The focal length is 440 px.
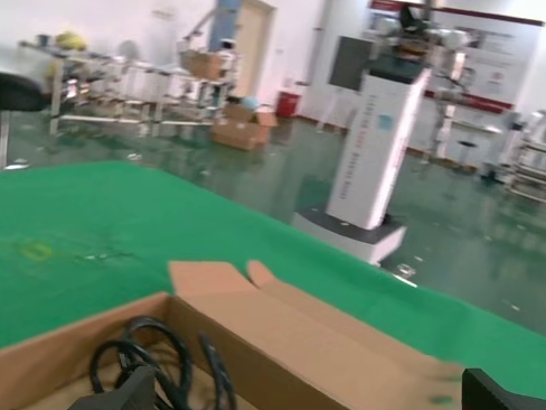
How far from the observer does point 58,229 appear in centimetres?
61.8

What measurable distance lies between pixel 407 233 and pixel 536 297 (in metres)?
0.991

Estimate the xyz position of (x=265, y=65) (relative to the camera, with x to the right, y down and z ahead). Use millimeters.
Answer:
(-114, -2171, 6783)

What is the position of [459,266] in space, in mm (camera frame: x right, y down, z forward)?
(1322, 432, 3103)

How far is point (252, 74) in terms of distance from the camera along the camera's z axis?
672.3 centimetres

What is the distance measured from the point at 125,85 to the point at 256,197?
2425 mm

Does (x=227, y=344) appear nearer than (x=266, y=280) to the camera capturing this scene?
Yes

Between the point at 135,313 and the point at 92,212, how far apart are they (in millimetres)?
345

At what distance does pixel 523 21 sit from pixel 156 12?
483.2 cm

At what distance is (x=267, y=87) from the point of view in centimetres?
698.7

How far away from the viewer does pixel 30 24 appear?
13.815 ft

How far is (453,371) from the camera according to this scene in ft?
1.594

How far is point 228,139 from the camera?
17.359ft

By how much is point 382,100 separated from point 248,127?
3.029m

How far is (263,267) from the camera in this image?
0.632 meters

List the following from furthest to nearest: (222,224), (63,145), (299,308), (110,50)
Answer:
1. (110,50)
2. (63,145)
3. (222,224)
4. (299,308)

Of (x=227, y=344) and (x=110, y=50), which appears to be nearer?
(x=227, y=344)

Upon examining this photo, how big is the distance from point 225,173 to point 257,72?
3.203m

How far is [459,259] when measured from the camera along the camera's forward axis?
126.64 inches

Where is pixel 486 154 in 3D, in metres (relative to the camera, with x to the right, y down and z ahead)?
(3.021, -0.723, 6.156)

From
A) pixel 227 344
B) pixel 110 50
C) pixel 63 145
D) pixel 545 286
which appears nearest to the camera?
pixel 227 344

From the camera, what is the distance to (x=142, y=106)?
5.081m

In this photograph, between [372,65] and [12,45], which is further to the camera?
[12,45]
